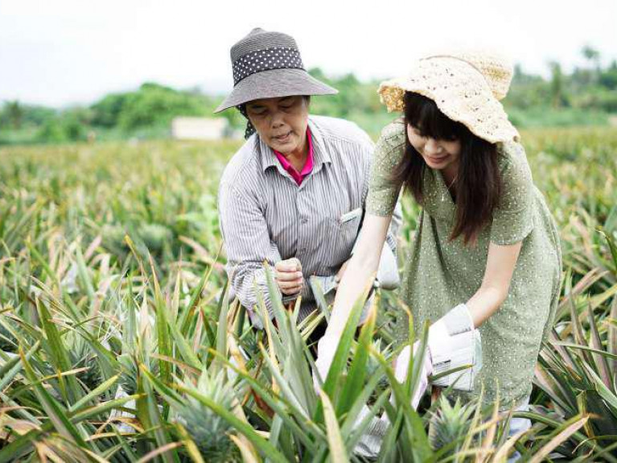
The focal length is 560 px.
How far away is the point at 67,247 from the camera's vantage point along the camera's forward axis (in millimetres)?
2861

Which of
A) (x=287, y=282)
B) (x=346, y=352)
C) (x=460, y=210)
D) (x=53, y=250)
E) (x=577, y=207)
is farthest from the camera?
(x=577, y=207)

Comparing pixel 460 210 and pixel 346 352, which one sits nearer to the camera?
pixel 346 352

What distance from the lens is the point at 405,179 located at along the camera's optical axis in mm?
1593

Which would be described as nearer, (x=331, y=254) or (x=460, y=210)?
(x=460, y=210)

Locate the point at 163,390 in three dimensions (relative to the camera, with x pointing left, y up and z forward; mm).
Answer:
(290, -319, 1154)

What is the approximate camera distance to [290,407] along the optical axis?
1074 millimetres

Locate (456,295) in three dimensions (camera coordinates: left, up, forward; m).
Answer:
(-0.47, -0.20, 1.75)

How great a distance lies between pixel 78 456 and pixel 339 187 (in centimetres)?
123

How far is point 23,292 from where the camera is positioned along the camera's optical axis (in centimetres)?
211

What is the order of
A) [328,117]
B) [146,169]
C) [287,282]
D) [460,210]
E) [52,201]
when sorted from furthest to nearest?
1. [146,169]
2. [52,201]
3. [328,117]
4. [287,282]
5. [460,210]

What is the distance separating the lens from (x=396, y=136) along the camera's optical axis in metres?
1.59

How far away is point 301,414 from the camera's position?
1.06 meters

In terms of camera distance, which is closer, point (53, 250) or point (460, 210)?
point (460, 210)

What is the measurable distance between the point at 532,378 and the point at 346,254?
31.9 inches

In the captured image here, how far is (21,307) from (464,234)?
165 cm

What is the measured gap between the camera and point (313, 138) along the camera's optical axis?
2063 mm

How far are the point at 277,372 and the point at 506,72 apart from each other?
0.95 meters

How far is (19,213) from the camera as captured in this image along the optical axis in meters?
3.79

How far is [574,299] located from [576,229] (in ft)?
3.33

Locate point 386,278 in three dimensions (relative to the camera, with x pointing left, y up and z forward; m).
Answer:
(-0.29, -0.17, 2.06)

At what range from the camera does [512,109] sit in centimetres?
4294

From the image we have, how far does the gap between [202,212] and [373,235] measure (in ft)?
10.3
